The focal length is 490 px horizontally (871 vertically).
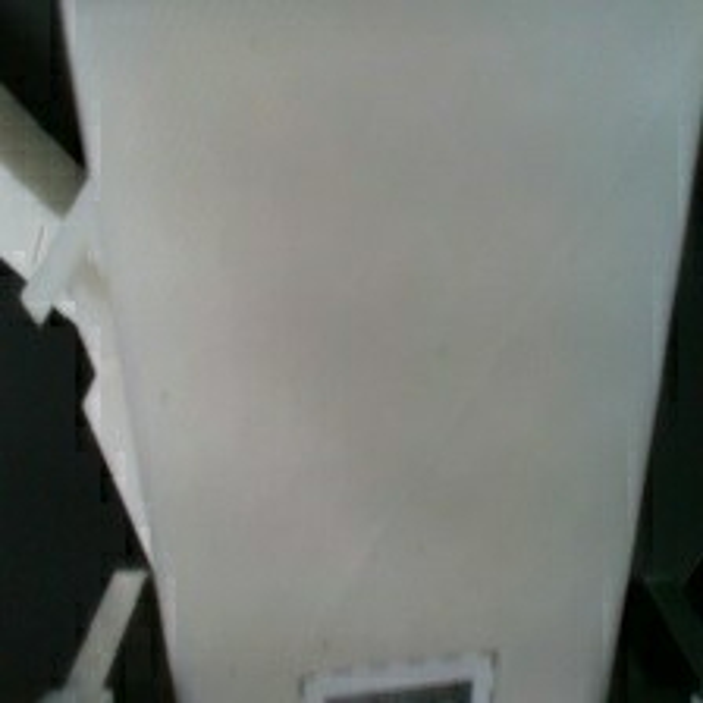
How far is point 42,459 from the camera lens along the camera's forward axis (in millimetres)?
241

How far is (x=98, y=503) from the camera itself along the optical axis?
248 mm

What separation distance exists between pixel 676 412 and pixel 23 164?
0.305 m

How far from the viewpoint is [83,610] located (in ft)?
0.874

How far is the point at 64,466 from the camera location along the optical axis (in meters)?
0.242

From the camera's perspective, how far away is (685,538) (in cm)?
28.0

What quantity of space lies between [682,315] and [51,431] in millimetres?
305

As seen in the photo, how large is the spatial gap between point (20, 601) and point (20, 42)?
16.6cm

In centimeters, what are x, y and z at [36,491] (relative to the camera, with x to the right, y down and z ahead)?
(-15.8, 4.0, 24.5)

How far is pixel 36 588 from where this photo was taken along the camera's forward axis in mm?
261

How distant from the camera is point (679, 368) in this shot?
25.0cm

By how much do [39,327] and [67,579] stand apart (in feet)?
0.272

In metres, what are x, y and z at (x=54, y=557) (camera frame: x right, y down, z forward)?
(-0.155, 0.061, 0.256)

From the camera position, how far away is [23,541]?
0.829 ft

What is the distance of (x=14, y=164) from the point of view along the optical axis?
187mm

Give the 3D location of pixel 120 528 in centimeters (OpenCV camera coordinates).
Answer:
(-11.9, 5.2, 25.2)

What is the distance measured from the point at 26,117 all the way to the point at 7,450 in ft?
0.320
